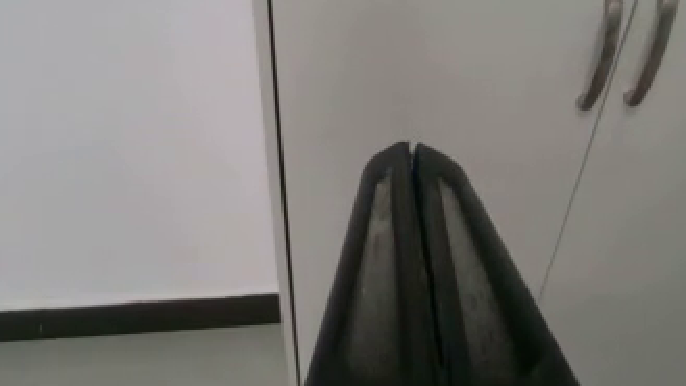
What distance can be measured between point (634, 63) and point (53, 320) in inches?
31.42

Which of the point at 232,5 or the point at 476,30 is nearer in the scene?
the point at 476,30

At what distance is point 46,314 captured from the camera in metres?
0.922

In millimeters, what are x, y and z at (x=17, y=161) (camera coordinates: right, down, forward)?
(-354, -34, 755)

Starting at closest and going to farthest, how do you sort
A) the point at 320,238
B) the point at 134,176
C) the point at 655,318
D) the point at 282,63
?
the point at 282,63 < the point at 320,238 < the point at 655,318 < the point at 134,176

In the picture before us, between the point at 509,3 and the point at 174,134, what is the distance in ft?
1.480

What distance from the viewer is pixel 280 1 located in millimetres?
375

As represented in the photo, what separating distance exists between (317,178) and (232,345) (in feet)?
1.806

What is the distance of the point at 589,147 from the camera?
1.595 ft

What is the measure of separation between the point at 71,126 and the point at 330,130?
40.0 centimetres

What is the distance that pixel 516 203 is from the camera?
516 mm

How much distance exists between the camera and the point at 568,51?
426mm

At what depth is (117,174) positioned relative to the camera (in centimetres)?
77.9

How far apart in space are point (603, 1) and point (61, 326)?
0.814 m

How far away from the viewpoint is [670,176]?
1.690ft

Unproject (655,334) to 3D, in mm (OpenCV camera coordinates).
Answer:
(307, 139, 668)

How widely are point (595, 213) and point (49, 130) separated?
1.803ft

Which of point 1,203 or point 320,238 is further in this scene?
point 1,203

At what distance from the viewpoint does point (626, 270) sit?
592mm

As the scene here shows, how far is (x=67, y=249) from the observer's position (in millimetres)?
853

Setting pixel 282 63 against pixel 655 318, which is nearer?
pixel 282 63

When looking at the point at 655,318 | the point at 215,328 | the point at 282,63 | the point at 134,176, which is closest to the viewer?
the point at 282,63

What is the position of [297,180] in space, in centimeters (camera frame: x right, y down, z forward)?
(-3.1, -0.9, 46.8)
